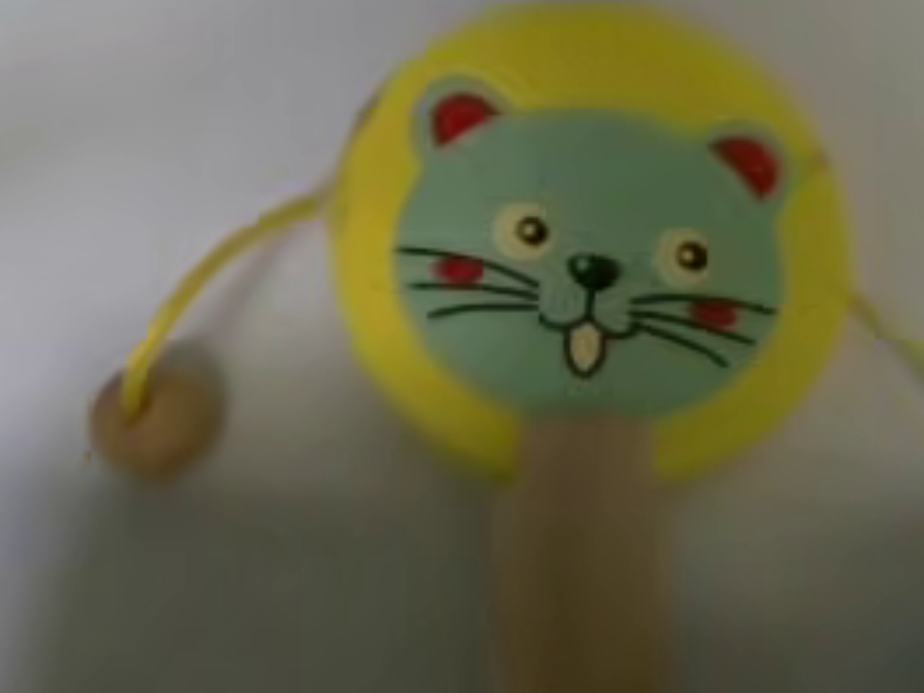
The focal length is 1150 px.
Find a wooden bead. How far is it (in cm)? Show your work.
Location: (152, 442)
Endpoints: (92, 420), (222, 420)
Span in the image = 222 - 92 = 130 px
Real span ~ 1.4 cm
Distance = focal length * real span / span in the image = 1150 * 1.4 / 130 = 12.4 cm
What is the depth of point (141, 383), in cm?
12.7
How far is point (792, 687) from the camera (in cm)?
11.3
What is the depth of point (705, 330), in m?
0.116
